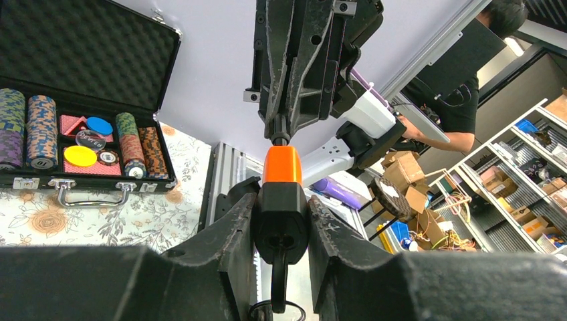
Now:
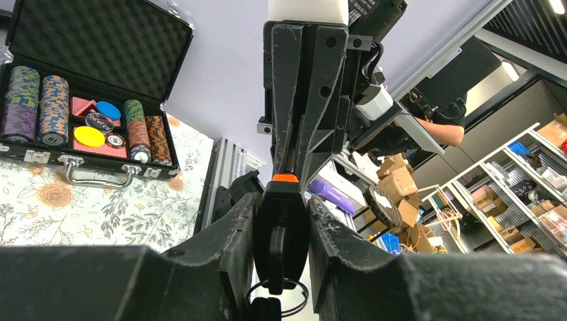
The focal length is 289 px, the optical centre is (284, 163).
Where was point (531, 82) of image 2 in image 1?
[536, 57]
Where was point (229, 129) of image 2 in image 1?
[226, 132]
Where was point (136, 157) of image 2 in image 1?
[130, 173]
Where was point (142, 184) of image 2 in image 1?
[139, 200]
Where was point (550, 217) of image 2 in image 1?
[562, 195]
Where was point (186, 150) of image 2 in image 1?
[183, 159]
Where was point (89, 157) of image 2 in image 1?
[80, 178]
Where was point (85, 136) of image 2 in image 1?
[76, 156]
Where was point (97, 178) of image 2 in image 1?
[92, 198]
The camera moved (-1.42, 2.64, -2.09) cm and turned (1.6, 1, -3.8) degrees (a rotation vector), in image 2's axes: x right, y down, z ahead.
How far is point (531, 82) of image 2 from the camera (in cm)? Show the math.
In image 1: (536, 57)
Lens distortion: small
Corrected for the turn = (536, 57) rotated by (-1.6, -1, 3.8) degrees = (531, 84)
Parallax in y = 84 - 82 = 2 px, too small to triangulate
Depth by eye ≈ 404.7 cm
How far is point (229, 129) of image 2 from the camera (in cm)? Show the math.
In image 1: (226, 132)
Lens distortion: small
Corrected for the turn = (226, 132) rotated by (-1.6, -1, 3.8) degrees = (223, 136)
Parallax in y = 136 - 129 = 7 px, too small to triangulate
Depth by eye ≈ 87.4 cm
